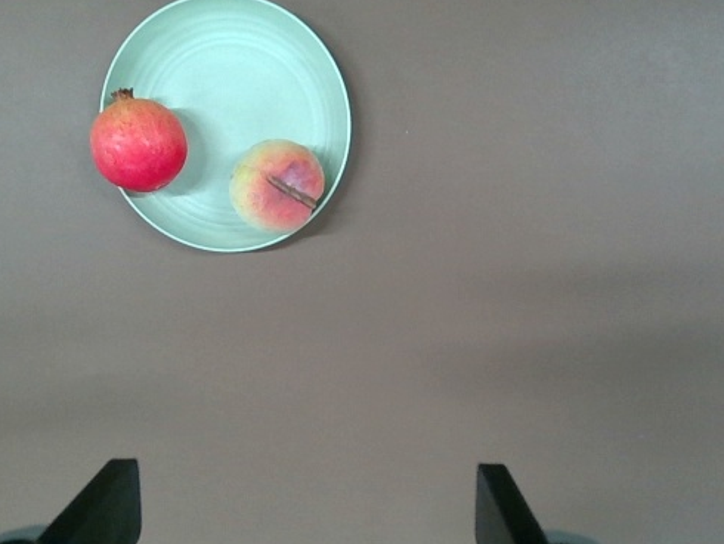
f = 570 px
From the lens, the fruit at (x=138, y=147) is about 467 mm away.
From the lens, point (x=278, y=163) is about 482 mm away.
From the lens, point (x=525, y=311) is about 549 mm away.
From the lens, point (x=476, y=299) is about 549 mm away.
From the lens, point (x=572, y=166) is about 526 mm away.
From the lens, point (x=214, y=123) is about 528 mm away.
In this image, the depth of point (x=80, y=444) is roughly 587 mm.
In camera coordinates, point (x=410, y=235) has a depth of 542 mm.
